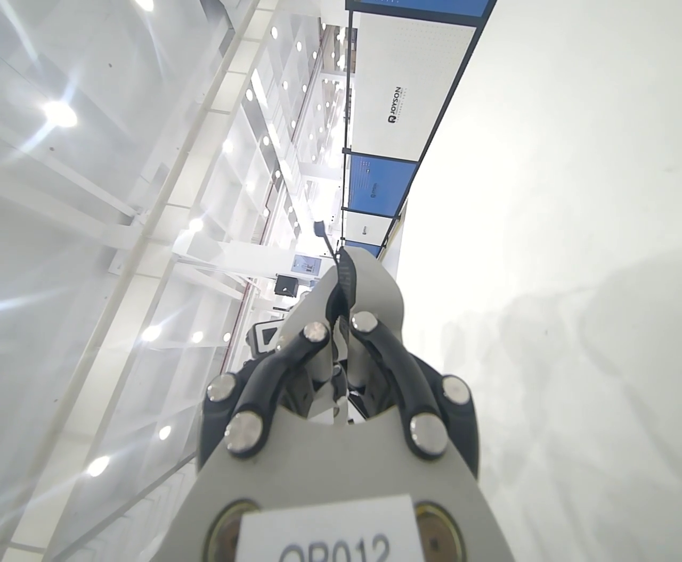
1. is point (545, 41) closer than 11 cm to the camera
Write 1 for yes and 0 for no.
0
2. Order point (547, 183) and point (145, 314) by distance to the camera: which is closest?
point (547, 183)
3. What's the camera depth reading for point (215, 356)? Round it.
459 cm
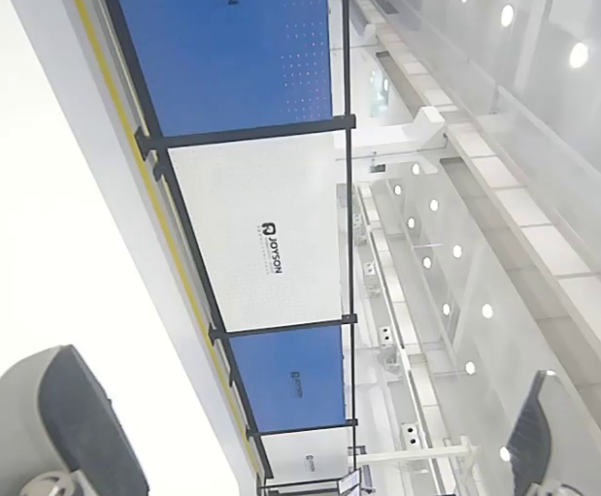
4. is point (403, 143) closer than 300 cm to the camera
Write 1 for yes and 0 for no.
0
5. Order point (590, 299) and point (400, 149) by distance to the camera: which is closest?
point (590, 299)
6. What's the camera depth reading for point (159, 364)? Round it.
57 cm
